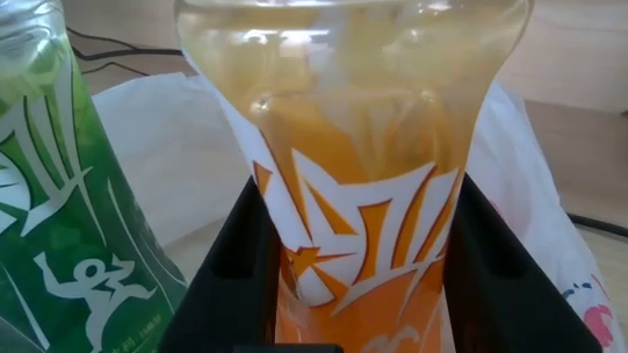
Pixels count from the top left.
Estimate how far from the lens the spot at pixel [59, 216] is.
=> ~11.3 centimeters
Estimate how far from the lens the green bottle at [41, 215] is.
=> ~10.9 centimeters
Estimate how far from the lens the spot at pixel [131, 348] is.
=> ~14.6 centimeters
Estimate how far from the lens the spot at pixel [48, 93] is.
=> ~10.5 centimeters
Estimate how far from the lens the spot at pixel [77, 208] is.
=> ~11.8 centimeters
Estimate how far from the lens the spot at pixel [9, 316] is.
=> ~11.5 centimeters
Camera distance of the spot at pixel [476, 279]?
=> ~8.0 centimeters
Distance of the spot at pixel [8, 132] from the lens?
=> ~9.6 centimeters
